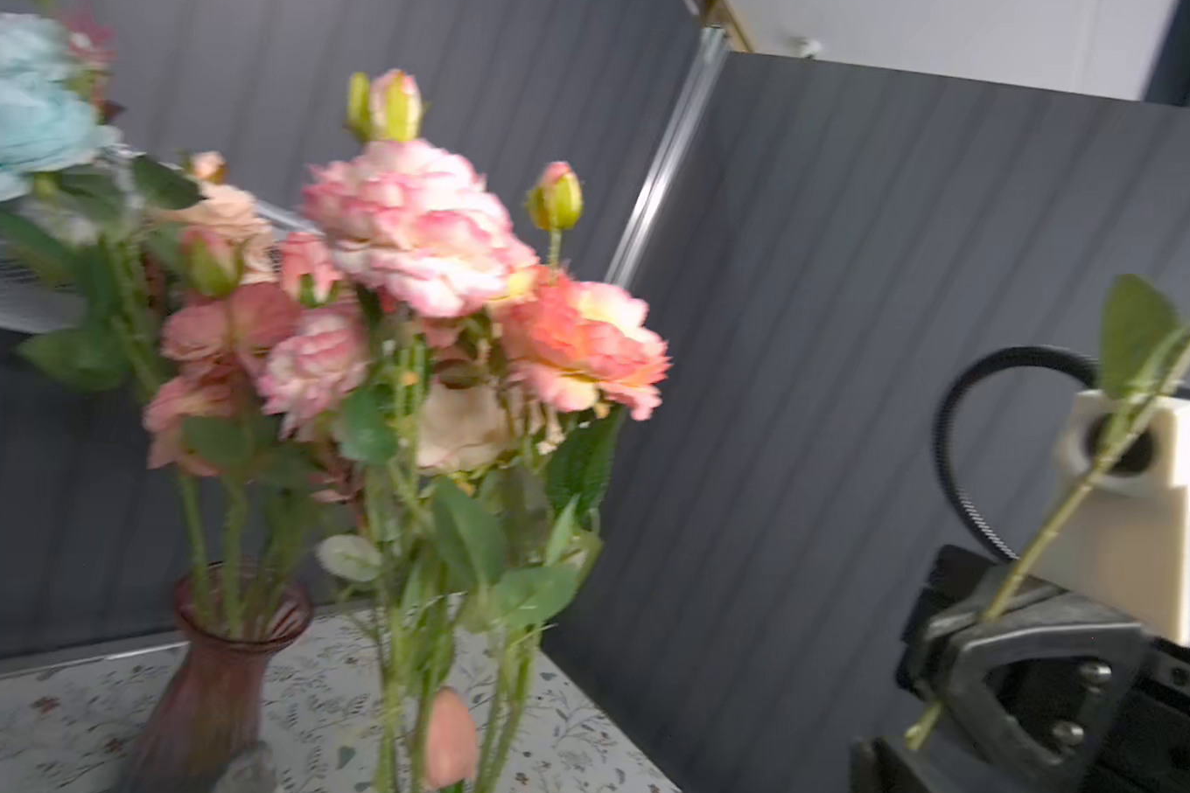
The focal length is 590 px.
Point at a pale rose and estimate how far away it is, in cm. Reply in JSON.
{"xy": [586, 356], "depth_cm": 24.0}
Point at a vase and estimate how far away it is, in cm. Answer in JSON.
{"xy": [207, 716], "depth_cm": 43.9}
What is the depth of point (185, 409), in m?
0.331
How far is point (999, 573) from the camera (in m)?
0.211
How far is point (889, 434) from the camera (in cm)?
73.8
